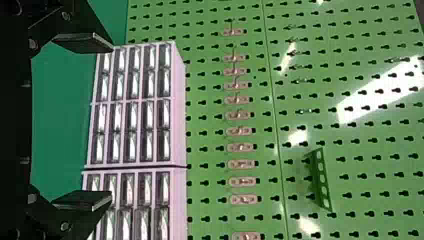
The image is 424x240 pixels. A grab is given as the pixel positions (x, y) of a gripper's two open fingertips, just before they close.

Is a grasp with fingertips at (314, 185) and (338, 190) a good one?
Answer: Yes

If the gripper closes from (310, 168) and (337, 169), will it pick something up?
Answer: Yes

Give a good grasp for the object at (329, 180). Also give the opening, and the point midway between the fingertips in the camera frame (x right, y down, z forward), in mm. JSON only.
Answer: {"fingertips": [[311, 168], [340, 187]], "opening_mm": 84, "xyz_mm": [300, 149, 571]}

